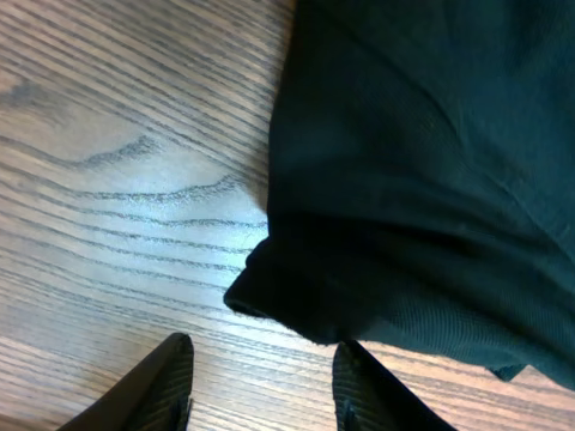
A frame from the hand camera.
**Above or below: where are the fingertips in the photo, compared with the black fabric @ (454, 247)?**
below

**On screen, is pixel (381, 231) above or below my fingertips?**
above

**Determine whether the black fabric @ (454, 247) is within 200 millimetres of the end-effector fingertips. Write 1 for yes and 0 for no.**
1

